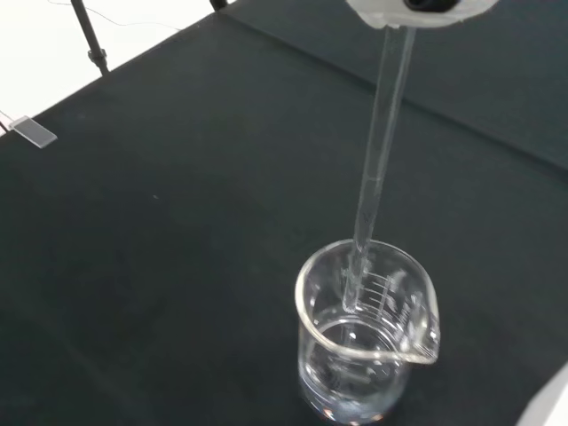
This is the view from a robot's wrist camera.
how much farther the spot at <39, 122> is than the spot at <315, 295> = 0.205 meters.
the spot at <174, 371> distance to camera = 0.338 meters.
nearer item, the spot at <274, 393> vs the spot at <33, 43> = The spot at <274, 393>.
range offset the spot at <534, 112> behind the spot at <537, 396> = 0.174 meters.
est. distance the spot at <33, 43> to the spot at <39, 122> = 1.512 meters.
